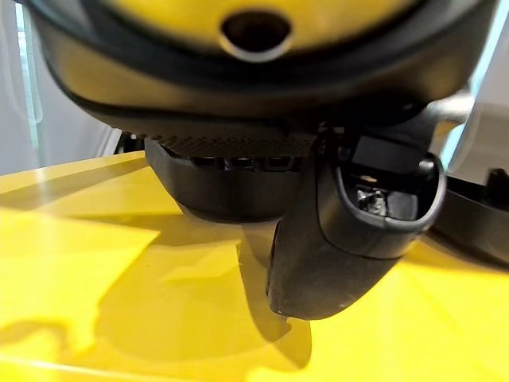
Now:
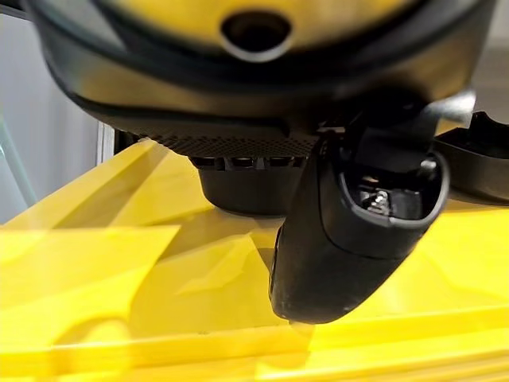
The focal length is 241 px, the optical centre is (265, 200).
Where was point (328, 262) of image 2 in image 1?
on the gripper
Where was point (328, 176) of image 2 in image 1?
on the gripper
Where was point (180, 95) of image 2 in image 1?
on the gripper
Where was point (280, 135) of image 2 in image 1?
on the gripper
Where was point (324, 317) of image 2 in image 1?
on the gripper
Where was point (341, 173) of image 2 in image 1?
on the gripper
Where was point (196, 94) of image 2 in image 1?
on the gripper
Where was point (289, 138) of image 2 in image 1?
on the gripper
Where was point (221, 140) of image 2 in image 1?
on the gripper
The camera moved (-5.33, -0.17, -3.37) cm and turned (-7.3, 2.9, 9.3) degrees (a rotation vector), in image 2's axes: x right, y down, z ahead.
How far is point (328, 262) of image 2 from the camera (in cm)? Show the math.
In image 1: it moves with the camera, so can't triangulate
Depth by eye ≈ 6.3 cm
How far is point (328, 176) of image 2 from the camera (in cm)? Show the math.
In image 1: it moves with the camera, so can't triangulate
Depth by eye ≈ 5.6 cm
